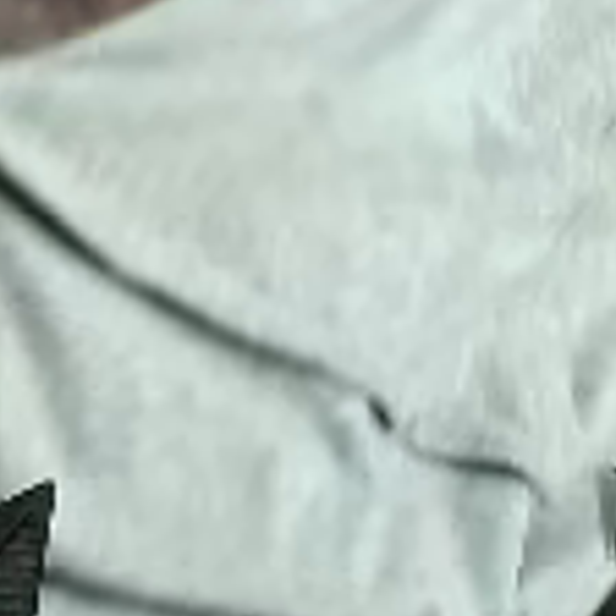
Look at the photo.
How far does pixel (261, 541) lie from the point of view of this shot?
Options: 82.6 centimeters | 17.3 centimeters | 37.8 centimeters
37.8 centimeters
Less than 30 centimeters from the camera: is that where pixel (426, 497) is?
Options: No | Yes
No
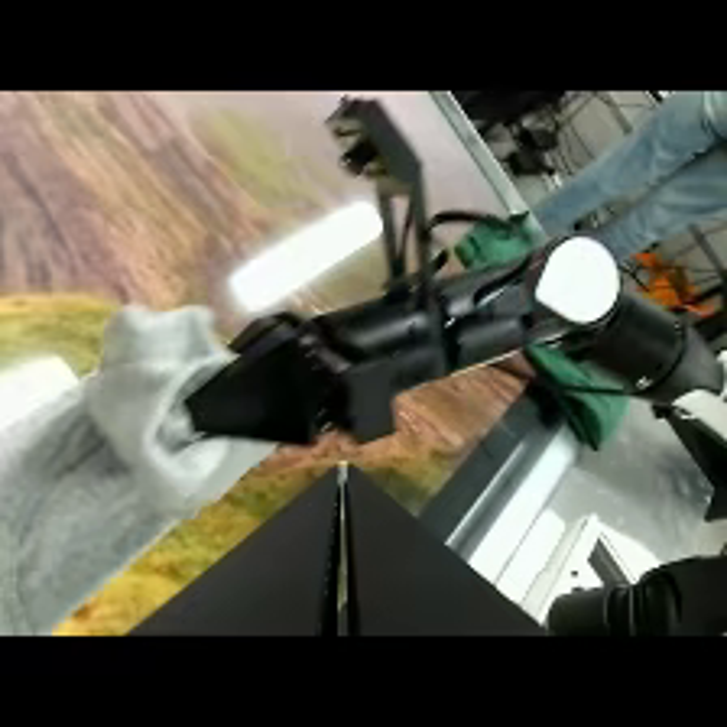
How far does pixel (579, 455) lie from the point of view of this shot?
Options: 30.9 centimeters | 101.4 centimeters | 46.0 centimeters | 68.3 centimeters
101.4 centimeters
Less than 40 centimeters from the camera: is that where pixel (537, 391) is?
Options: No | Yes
No
